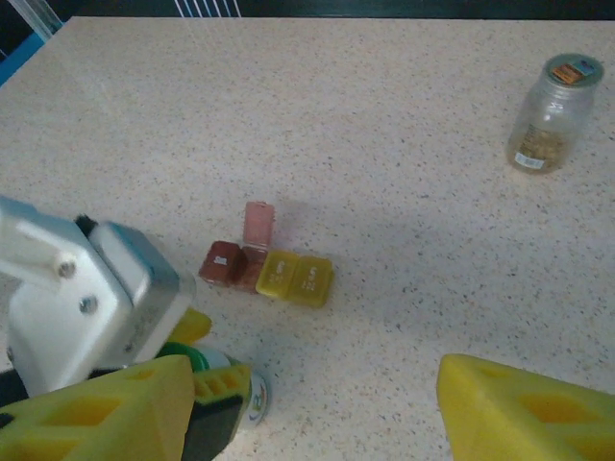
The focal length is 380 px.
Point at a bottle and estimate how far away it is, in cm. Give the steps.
Position in the image: (555, 108)
Edge pixels: (524, 98), (582, 126)
Size in the image = sqrt((582 - 524)**2 + (126 - 98)**2) = 64 px
True size ~ 4.9 cm
Distance from the camera = focal length * true size / size in the image = 380 * 4.9 / 64 = 29.1 cm
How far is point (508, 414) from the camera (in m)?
0.063
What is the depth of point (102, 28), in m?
0.661
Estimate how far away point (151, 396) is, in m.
0.071
